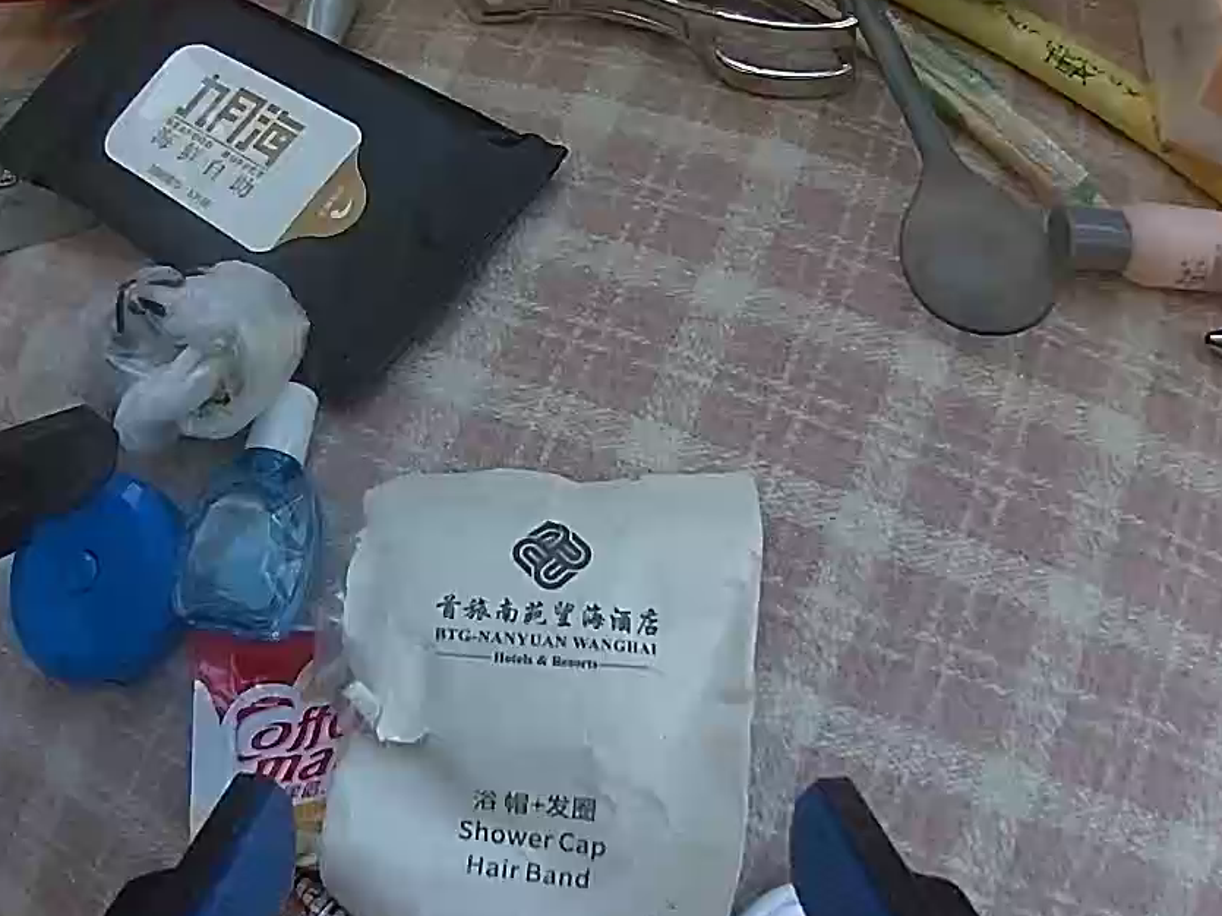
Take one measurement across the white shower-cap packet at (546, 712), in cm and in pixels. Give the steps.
True span ≈ 7.4 cm
Opposite edges: (351, 701), (749, 724)
Span in the image = √((749 − 351)² + (724 − 701)²) = 399 px
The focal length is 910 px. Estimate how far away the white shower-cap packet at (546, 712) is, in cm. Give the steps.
Depth = focal length × true span / span in the image = 910 × 7.4 / 399 = 16.9 cm
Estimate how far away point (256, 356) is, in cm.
17.8
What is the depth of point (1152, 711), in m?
0.155
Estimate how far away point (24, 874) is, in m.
0.189
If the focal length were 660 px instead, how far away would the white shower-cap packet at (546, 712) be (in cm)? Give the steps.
Depth = focal length × true span / span in the image = 660 × 7.4 / 399 = 12.2 cm
